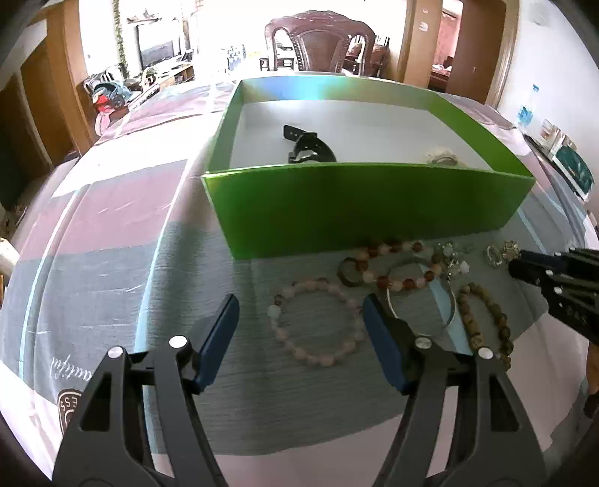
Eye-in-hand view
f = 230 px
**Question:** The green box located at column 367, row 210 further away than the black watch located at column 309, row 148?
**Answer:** no

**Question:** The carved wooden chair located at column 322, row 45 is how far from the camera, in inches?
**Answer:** 27.0 in from the camera.

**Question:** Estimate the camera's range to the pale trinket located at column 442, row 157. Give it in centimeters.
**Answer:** Close to 18.9 cm.

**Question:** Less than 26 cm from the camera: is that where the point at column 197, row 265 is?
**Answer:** yes

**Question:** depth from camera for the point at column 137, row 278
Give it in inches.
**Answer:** The depth is 5.6 in.

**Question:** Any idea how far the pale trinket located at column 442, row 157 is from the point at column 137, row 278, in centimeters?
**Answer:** Looks like 29.2 cm.

